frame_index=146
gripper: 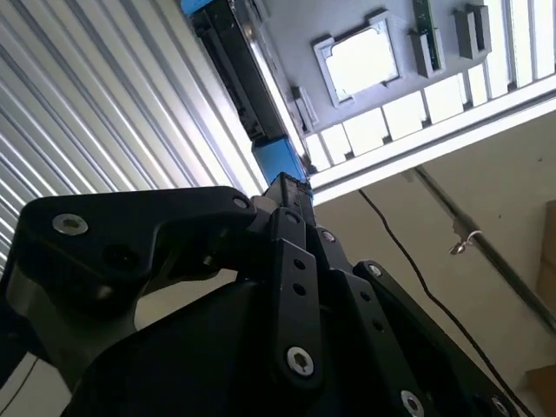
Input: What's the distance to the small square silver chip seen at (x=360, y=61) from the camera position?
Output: approximately 0.285 meters
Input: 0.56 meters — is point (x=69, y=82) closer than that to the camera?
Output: yes
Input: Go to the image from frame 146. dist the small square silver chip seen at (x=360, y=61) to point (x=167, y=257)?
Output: approximately 0.253 meters
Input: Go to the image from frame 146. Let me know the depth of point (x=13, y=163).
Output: approximately 0.357 meters
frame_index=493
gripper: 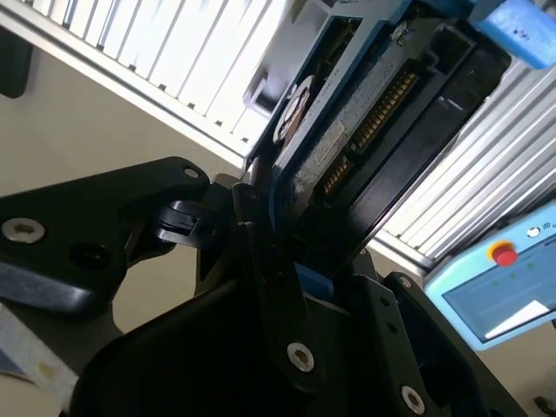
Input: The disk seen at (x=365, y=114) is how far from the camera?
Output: approximately 0.107 meters
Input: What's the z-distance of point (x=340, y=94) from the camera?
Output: approximately 0.128 meters
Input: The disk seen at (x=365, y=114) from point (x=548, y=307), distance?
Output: approximately 0.643 meters
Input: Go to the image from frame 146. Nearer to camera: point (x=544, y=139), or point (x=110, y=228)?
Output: point (x=110, y=228)
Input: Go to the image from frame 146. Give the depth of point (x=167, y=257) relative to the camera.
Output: approximately 0.096 meters
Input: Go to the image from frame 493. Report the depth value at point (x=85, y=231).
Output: approximately 0.072 meters
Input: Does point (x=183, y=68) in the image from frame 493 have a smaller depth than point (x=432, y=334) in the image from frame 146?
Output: no
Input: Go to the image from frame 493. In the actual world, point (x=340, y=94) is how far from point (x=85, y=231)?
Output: approximately 0.097 meters
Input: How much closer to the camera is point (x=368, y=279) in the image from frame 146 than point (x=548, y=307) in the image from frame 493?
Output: 0.445 meters
